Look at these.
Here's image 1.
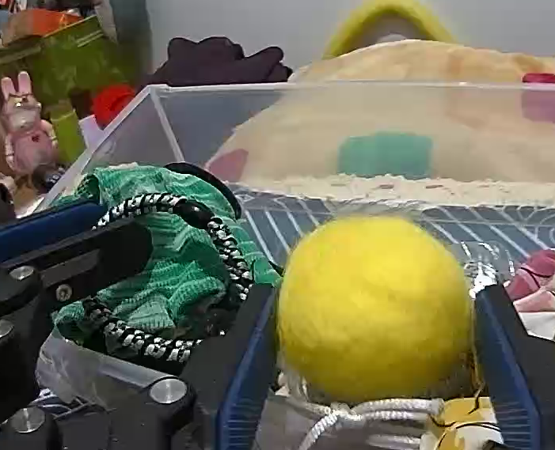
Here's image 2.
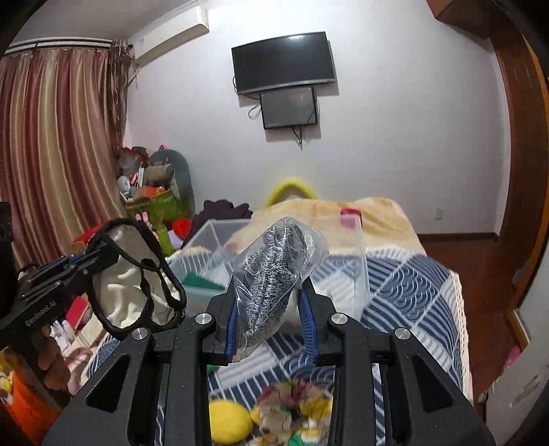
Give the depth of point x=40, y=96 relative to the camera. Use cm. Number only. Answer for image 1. 147.3
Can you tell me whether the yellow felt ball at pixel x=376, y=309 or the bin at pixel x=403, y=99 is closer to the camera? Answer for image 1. yellow felt ball
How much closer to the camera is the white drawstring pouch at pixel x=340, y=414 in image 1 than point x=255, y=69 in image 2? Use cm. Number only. 114.1
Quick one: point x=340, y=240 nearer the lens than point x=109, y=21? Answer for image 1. yes
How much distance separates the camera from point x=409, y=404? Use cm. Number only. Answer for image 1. 9.7
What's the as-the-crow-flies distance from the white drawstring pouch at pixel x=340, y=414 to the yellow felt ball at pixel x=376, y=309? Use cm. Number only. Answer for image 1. 2.6
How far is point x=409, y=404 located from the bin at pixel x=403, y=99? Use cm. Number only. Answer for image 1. 15.7
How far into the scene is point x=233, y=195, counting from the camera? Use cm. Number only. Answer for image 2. 180.0
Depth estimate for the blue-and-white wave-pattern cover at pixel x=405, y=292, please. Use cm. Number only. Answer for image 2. 22.5
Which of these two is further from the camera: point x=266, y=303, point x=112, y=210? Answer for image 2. point x=112, y=210
